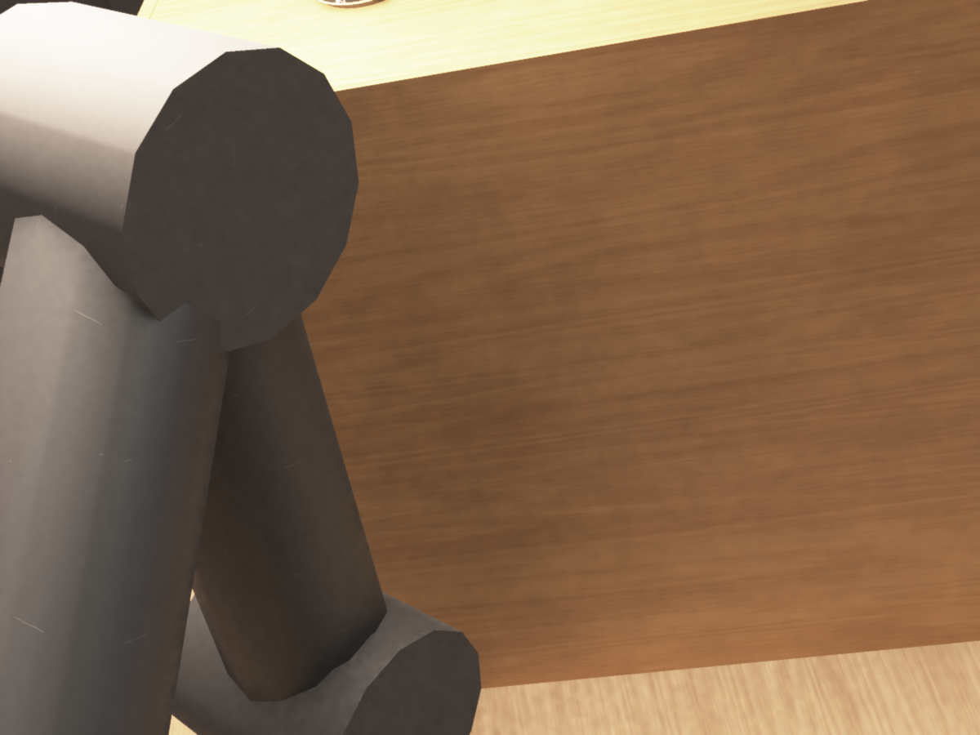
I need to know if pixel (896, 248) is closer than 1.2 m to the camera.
yes
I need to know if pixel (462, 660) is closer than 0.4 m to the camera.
no
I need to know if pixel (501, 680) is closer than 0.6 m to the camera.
no
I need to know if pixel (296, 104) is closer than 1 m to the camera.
yes
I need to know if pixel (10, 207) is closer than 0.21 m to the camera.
no
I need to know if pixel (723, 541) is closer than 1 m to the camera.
yes
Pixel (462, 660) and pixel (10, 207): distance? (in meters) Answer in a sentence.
I get 0.310 m.
